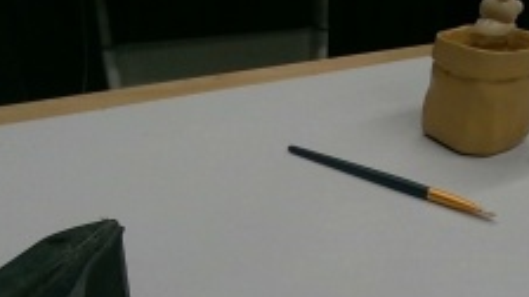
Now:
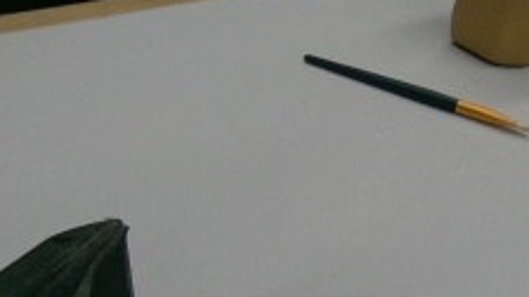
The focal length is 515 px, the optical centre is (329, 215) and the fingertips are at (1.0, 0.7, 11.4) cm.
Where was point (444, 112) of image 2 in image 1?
[417, 198]
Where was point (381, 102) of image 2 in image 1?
[358, 189]
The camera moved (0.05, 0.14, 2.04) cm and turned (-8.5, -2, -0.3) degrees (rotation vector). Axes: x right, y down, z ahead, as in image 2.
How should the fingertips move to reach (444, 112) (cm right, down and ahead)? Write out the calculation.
In image 1: (417, 198)
Lens distortion: small
Corrected for the turn = (417, 198) rotated by (8.5, 2, 0.3) degrees = (438, 121)
Shift in y = 121 − 112 = 9 px, too small to triangulate
Depth ≈ 29.7 cm
Right of the camera = (x − centre x) × depth / focal length = (444 − 329) × 29.7 / 515 = 6.6 cm
Down from the camera = (y − centre y) × depth / focal length = (112 − 215) × 29.7 / 515 = -5.9 cm
Offset = (right, down, depth) − fingertips = (6.6, -5.9, 29.7) − (1.0, 0.7, 11.4) = (5.6, -6.6, 18.3) cm
Would closing now pinch that exact spot? no
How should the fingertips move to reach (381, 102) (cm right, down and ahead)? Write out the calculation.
In image 1: (358, 189)
Lens distortion: small
Corrected for the turn = (358, 189) rotated by (8.5, 2, 0.3) degrees = (377, 111)
Shift in y = 111 − 102 = 9 px, too small to triangulate
Depth ≈ 30.3 cm
Right of the camera = (x − centre x) × depth / focal length = (381 − 329) × 30.3 / 515 = 3.1 cm
Down from the camera = (y − centre y) × depth / focal length = (102 − 215) × 30.3 / 515 = -6.6 cm
Offset = (right, down, depth) − fingertips = (3.1, -6.6, 30.3) − (1.0, 0.7, 11.4) = (2.1, -7.3, 18.9) cm
Would closing now pinch that exact spot? no
